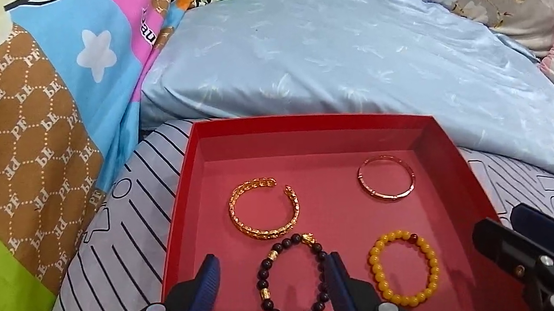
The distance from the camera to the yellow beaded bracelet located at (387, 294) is 17 centimeters.
